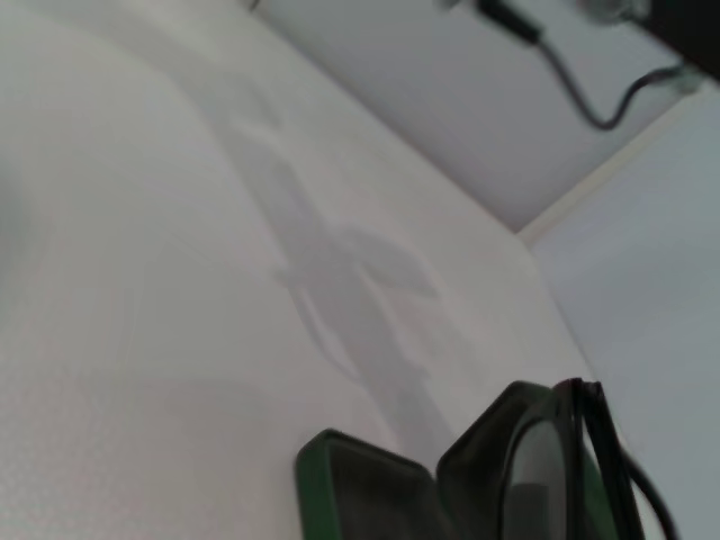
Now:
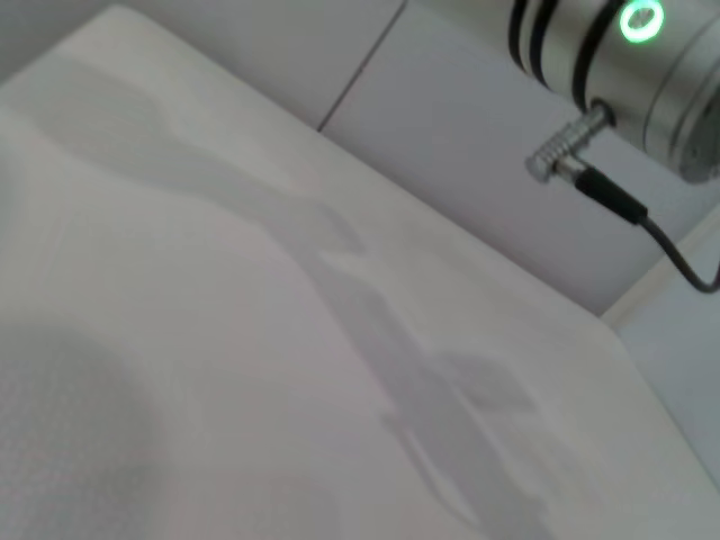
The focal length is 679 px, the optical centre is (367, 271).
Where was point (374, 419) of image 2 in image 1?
[264, 270]
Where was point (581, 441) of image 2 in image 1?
[475, 331]
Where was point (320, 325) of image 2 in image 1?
[219, 179]
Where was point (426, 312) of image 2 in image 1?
[338, 193]
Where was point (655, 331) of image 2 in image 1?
[564, 248]
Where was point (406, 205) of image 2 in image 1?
[333, 96]
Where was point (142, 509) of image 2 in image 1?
out of view
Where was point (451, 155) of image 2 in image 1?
[383, 49]
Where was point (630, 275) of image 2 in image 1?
[548, 193]
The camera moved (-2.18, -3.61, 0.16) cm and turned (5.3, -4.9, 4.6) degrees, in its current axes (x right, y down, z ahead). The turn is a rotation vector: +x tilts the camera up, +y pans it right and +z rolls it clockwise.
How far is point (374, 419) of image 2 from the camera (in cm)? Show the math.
In image 1: (264, 270)
Lens distortion: small
Without the rotation = (264, 270) rotated by (-5.3, 4.9, -4.6) degrees = (325, 339)
Parallax in y = 339 − 419 = -80 px
Pixels from centre = 339 − 271 = 68 px
Depth = (focal length × move down − pixels from centre × move ahead) ÷ parallax = (679 × (-3.61) − 68 × 0.16) ÷ (-80) = (-2451.19 − 10.88) ÷ (-80) = -2462.07 ÷ (-80) = 30.8 cm
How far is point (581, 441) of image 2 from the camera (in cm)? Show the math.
In image 1: (475, 331)
Lens distortion: small
Without the rotation = (475, 331) rotated by (-5.3, 4.9, -4.6) degrees = (544, 385)
Parallax in y = 385 − 441 = -56 px
Pixels from centre = 385 − 271 = 114 px
Depth = (focal length × move down − pixels from centre × move ahead) ÷ parallax = (679 × (-3.61) − 114 × 0.16) ÷ (-56) = (-2451.19 − 18.24) ÷ (-56) = -2469.43 ÷ (-56) = 44.1 cm
